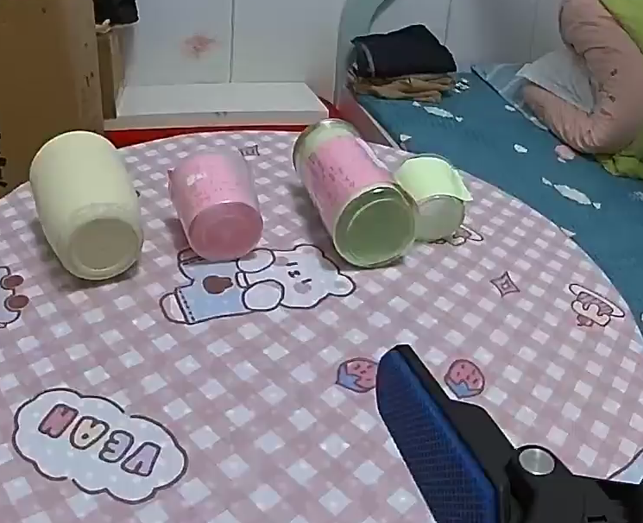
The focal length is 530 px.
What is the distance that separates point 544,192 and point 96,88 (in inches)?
43.85

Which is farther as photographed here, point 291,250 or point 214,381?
point 291,250

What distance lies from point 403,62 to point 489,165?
19.11 inches

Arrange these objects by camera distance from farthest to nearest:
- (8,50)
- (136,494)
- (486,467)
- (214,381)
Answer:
(8,50)
(214,381)
(136,494)
(486,467)

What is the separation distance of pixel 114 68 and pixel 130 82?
32.7 cm

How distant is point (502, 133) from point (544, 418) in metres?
1.328

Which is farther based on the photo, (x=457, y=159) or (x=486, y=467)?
(x=457, y=159)

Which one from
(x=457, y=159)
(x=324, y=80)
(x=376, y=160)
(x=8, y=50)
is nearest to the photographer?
(x=376, y=160)

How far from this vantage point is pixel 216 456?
0.255 meters

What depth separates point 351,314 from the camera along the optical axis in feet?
1.176

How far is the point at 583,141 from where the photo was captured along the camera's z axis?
1.398 metres

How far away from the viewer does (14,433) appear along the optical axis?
9.36 inches

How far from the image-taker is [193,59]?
1.643 meters

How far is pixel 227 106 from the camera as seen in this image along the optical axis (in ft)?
5.004

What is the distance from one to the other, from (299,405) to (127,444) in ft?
0.314

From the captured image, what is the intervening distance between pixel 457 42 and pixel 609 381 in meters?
1.773

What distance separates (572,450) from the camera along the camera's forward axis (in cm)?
27.6

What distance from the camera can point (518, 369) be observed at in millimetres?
329

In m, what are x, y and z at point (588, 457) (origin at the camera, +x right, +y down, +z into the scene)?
(0.165, 0.116, 0.272)

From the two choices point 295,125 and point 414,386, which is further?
point 295,125

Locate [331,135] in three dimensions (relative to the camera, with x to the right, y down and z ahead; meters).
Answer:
(0.011, -0.105, 0.441)

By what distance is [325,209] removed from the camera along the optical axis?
39.8cm

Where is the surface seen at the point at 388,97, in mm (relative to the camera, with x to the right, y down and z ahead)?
(222, -494, 1582)
